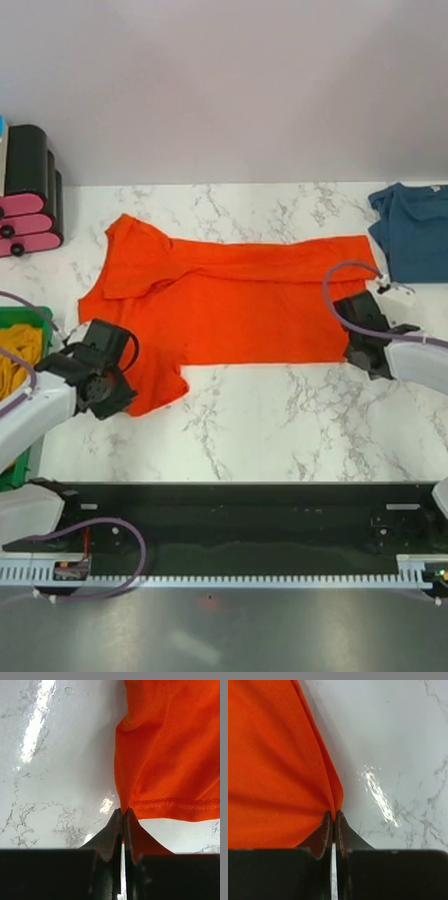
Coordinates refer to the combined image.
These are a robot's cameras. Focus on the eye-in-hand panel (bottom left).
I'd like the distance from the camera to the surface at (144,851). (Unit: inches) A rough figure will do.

3in

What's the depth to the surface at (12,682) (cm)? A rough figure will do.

12cm

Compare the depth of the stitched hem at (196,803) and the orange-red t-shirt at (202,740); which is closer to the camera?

the orange-red t-shirt

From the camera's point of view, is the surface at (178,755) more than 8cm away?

yes

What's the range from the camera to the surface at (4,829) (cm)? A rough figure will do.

17cm

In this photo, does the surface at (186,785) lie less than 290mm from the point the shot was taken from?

yes

